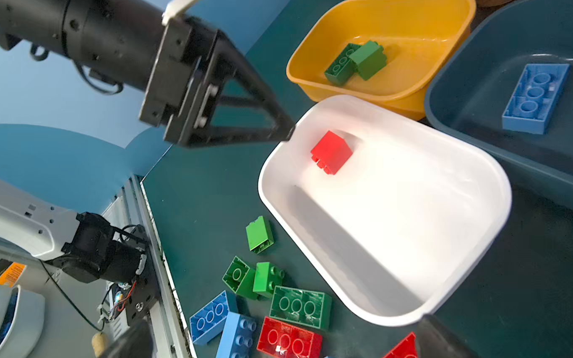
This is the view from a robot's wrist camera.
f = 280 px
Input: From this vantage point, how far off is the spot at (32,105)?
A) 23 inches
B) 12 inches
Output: A) 23 inches
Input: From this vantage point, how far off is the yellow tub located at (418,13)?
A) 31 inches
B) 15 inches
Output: B) 15 inches
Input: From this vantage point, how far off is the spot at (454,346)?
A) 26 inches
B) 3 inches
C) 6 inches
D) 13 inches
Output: B) 3 inches
